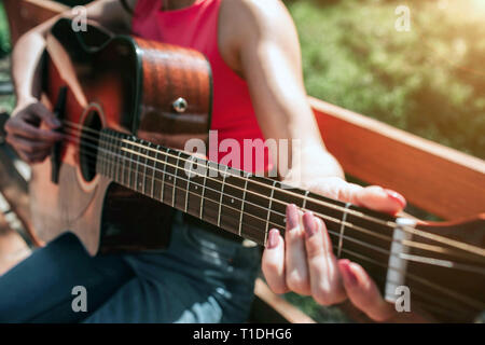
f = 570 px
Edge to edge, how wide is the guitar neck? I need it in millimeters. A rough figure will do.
50 mm, roughly.
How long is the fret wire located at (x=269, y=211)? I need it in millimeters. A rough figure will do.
Looks like 48 mm.
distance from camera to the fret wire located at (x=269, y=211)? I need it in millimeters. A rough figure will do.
434 mm from the camera.
